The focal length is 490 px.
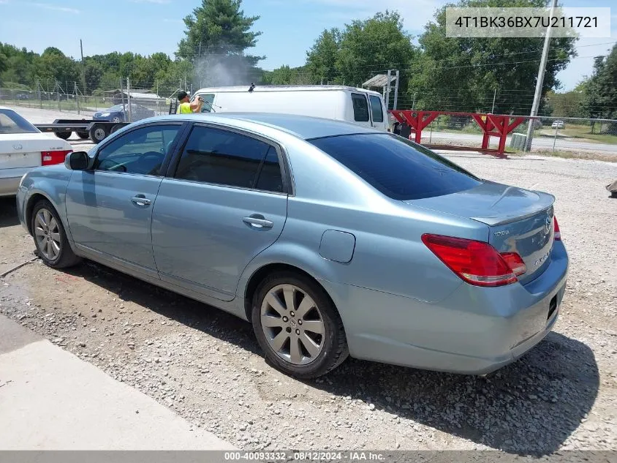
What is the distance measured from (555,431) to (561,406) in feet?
0.93

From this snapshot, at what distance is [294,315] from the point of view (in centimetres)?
304

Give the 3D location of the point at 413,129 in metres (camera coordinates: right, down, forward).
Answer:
(4.46, -4.32, 21.02)

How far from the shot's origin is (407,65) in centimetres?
5801

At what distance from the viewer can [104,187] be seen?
412cm

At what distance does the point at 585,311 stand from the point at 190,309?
3.38 m

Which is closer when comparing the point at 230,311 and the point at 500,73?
the point at 230,311

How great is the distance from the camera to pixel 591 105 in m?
46.7

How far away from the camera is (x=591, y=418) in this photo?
9.28 ft

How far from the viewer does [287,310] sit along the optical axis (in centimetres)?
306

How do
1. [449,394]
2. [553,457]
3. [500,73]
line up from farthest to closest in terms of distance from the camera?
1. [500,73]
2. [449,394]
3. [553,457]

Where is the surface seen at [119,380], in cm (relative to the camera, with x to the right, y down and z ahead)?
(-118, 93, 307)

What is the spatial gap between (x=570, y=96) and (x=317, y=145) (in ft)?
176

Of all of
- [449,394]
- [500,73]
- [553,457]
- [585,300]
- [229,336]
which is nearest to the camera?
[553,457]

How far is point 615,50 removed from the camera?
46.8 meters

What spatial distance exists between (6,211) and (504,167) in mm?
13551

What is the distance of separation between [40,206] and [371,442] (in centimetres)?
396

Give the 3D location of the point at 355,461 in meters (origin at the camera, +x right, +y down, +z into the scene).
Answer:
(0.23, 1.14, 2.45)

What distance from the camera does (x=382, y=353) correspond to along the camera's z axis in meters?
2.74

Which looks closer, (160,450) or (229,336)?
(160,450)

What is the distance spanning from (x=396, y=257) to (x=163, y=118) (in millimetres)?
2391

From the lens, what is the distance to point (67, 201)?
175 inches

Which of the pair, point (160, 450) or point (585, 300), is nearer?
point (160, 450)
